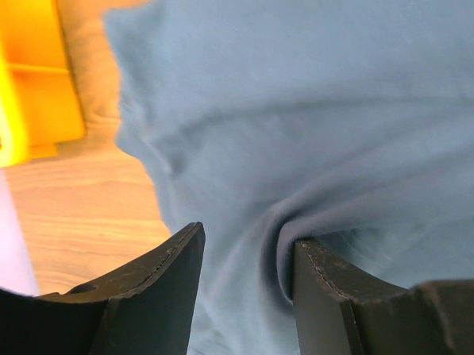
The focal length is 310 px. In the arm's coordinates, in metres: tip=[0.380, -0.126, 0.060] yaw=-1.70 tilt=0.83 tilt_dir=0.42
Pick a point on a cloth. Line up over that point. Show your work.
Cloth: pixel (344, 123)
Going straight down, the gripper lands at: (269, 215)
Gap right in the image ≈ 0.038 m
Gap up in the image ≈ 0.049 m
Image right, in the arm's axes = (cos(yaw), sin(yaw)) = (cos(-1.70), sin(-1.70)) = (-0.129, -0.992)
Image up, in the arm's axes = (-sin(yaw), cos(yaw)) = (0.992, -0.129)
Move = gap right · image right + gap up · image up = 0.038 · (-0.129, -0.992) + 0.049 · (0.992, -0.129) = (0.044, -0.044) m
Goal = tip + move = (0.380, -0.126) + (0.044, -0.044) = (0.424, -0.170) m
Length of the move = √(0.044² + (-0.044)²) = 0.062 m
Lined up before the move (within 0.02 m)? 0.062 ≥ 0.02, so no
